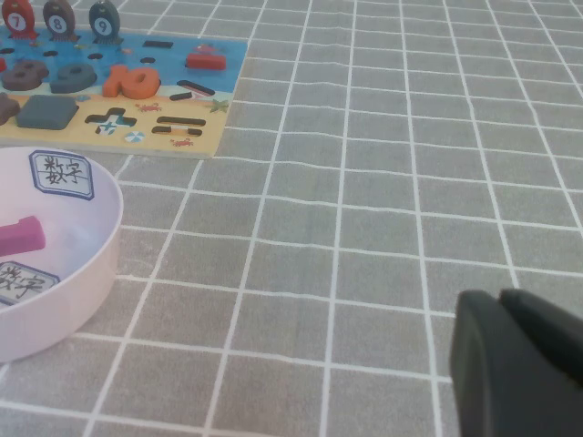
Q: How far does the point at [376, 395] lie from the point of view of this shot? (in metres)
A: 0.248 m
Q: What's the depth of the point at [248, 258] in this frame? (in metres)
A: 0.317 m
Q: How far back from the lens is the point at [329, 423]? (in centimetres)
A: 23.9 cm
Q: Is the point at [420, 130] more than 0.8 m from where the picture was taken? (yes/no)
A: no
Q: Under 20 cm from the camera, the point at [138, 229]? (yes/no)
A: no
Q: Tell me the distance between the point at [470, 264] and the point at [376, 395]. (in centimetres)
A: 10.4 cm
